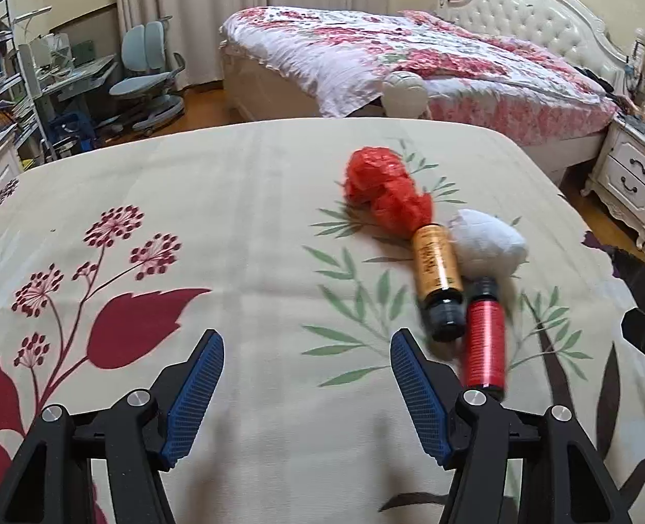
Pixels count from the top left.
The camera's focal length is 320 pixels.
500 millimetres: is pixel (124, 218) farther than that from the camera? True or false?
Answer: false
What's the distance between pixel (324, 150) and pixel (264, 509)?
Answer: 29.2 centimetres
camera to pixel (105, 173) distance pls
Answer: 28.6 centimetres
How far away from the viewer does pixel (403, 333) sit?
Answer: 11.4 centimetres
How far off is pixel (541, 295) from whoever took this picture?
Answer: 18.2 centimetres
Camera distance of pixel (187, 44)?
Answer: 203.4 centimetres
